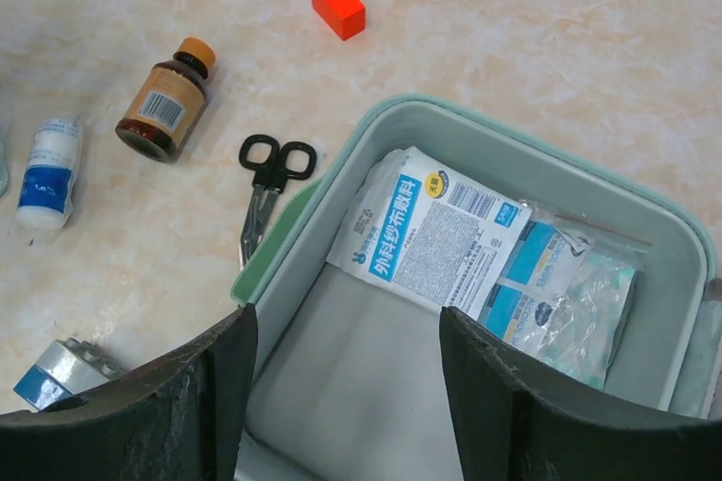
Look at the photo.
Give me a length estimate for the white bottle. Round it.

9 centimeters

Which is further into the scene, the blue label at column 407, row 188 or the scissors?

The scissors

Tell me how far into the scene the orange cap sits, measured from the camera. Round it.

36 centimeters

